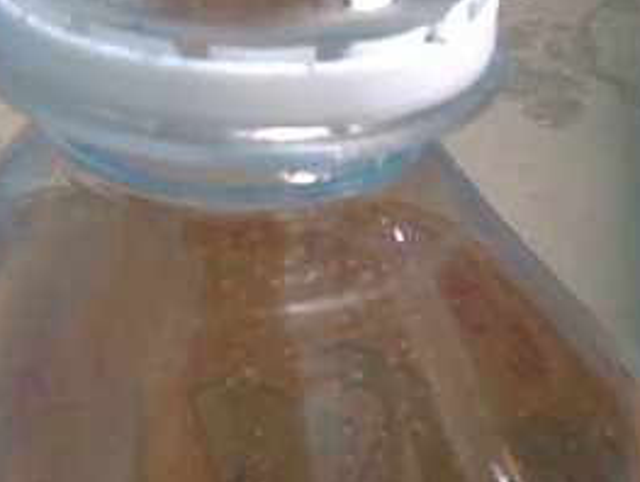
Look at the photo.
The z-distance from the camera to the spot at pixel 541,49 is 483 millimetres.
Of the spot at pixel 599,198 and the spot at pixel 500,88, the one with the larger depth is the spot at pixel 500,88.
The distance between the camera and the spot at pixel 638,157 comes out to 397 millimetres.
